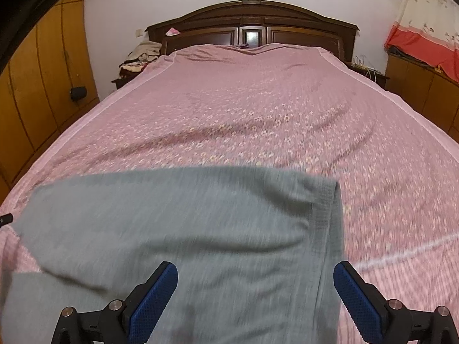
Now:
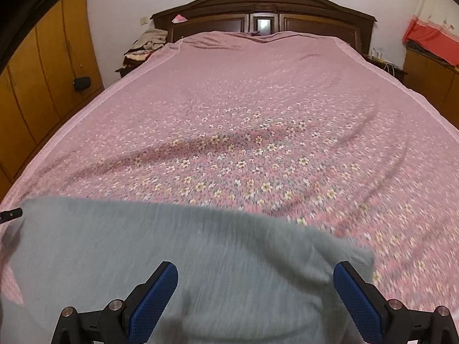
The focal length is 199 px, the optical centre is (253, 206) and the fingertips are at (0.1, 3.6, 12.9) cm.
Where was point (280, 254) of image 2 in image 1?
[275, 188]
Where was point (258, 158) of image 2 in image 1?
[254, 140]
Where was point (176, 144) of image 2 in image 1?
[192, 131]
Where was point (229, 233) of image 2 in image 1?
[238, 180]
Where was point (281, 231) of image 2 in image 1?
[274, 172]
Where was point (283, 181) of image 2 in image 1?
[274, 151]
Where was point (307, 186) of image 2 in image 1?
[291, 154]
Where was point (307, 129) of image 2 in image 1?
[290, 120]
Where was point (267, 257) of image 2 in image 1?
[266, 193]
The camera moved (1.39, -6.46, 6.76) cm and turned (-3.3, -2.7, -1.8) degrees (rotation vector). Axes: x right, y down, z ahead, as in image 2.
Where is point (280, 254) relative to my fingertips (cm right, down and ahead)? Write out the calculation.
Match in image 1: (275, 188)
Lens distortion: small
Corrected for the turn = (275, 188) rotated by (3.3, 2.7, 1.8) degrees = (285, 177)
Parallax in y = 177 - 254 = -77 px
Pixels from centre = 177 - 206 = -29 px
Depth = (focal length * move down - pixels from centre * move ahead) / parallax = (199 * (-6.46) - (-29) * 6.76) / (-77) = (-1285.54 - (-196.04)) / (-77) = -1089.5 / (-77) = 14.1 cm
Right of the camera = (x - centre x) * depth / focal length = (280 - 253) * 14.1 / 199 = 1.9 cm
Down from the camera = (y - centre y) * depth / focal length = (254 - 206) * 14.1 / 199 = 3.4 cm
Offset = (right, down, depth) - fingertips = (1.9, 3.4, 14.1) - (0.1, 3.6, 12.9) = (1.8, -0.2, 1.2) cm
Between the fingers? maybe
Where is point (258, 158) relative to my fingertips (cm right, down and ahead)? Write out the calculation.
Match in image 1: (254, 140)
Lens distortion: too large to triangulate
Depth: about 21.7 cm
Right of the camera: about 0.5 cm
Down from the camera: about -5.4 cm
Offset = (right, down, depth) - fingertips = (0.5, -5.4, 21.7) - (0.1, 3.6, 12.9) = (0.4, -9.0, 8.8) cm
Between the fingers? no
